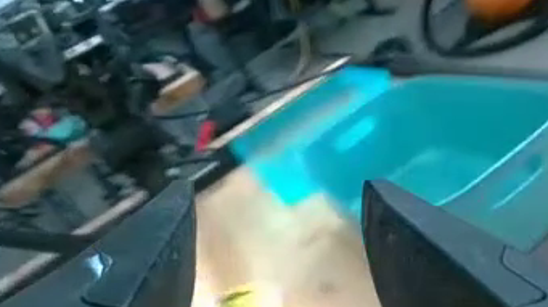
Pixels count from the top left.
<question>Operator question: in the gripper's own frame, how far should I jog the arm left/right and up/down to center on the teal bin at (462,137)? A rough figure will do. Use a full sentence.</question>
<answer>To center the teal bin at (462,137) on the tool axis, the gripper moves 0.18 metres right and 0.12 metres down.</answer>
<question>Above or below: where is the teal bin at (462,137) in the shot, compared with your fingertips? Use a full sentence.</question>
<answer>The teal bin at (462,137) appears above the fingertips in the shot.</answer>
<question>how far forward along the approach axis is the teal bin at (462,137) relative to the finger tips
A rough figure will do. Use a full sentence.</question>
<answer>Depth-wise, along the approach, the teal bin at (462,137) lies in front of the fingers by 0.33 metres.</answer>
